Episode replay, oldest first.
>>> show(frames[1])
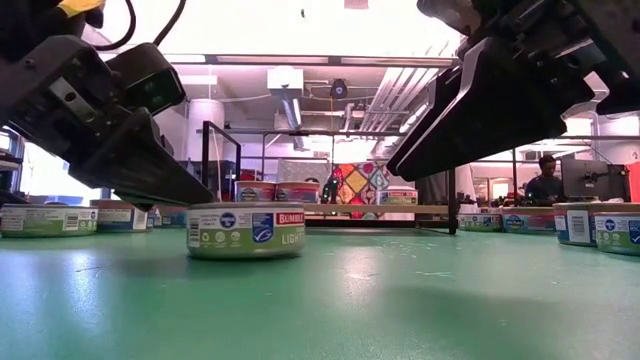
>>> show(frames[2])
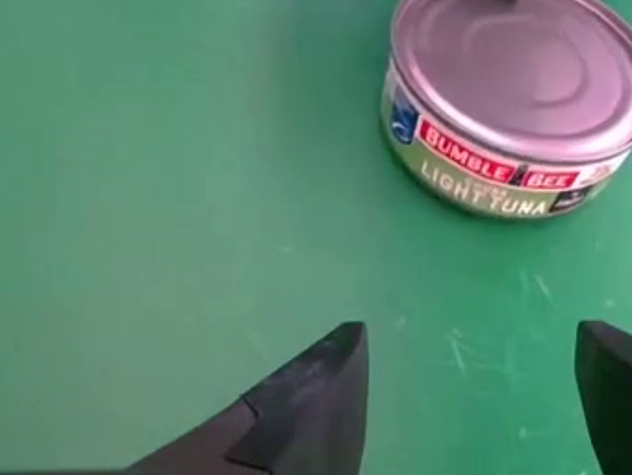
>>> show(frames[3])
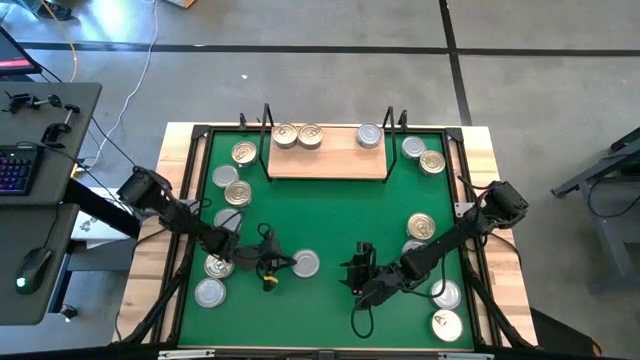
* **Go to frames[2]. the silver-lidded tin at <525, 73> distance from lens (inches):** 6.9
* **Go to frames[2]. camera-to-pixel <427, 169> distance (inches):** 7.2
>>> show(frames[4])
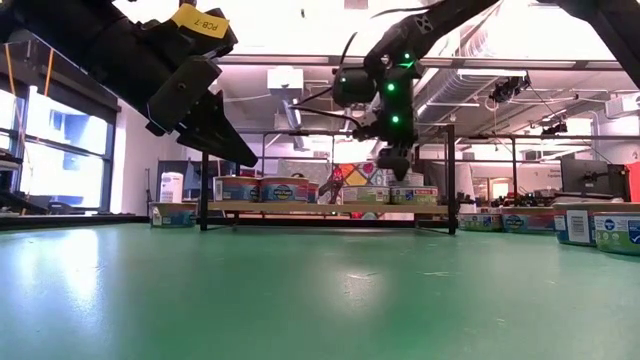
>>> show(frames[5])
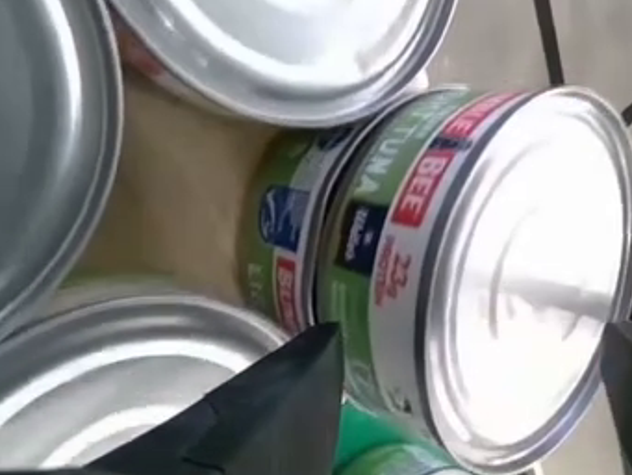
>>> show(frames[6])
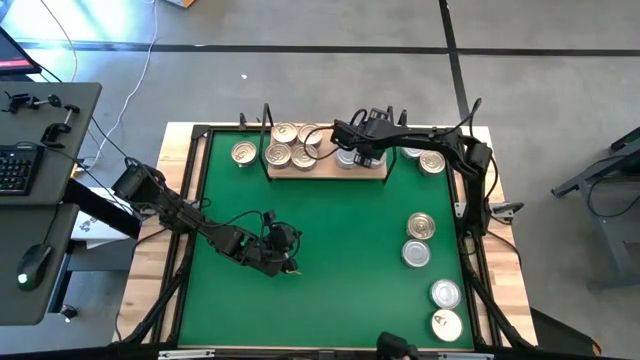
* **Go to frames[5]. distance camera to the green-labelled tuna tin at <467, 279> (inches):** 4.2
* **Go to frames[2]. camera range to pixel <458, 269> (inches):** 7.0
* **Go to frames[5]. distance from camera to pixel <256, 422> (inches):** 2.8
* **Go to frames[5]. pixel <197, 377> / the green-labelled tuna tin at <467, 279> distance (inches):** 2.0
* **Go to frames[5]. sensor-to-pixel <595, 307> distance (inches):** 5.4
